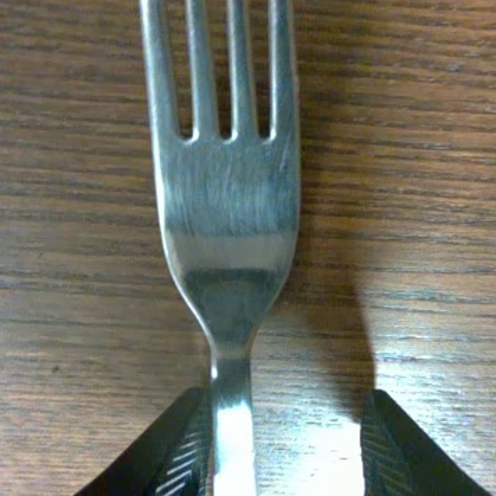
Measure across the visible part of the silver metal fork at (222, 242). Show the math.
True span ≈ 2.4 cm
Edges: (165, 247), (295, 238)
Apparent span = √((295 - 165)² + (247 - 238)²) = 130 px
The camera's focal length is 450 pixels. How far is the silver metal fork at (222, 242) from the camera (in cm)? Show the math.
Distance from the camera = focal length × true span / apparent span = 450 × 2.4 / 130 = 8.3 cm
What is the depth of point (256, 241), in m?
0.083
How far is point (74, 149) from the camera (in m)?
0.082
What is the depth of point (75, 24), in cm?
7.7
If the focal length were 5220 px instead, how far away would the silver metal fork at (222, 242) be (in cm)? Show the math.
Distance from the camera = focal length × true span / apparent span = 5220 × 2.4 / 130 = 96.4 cm
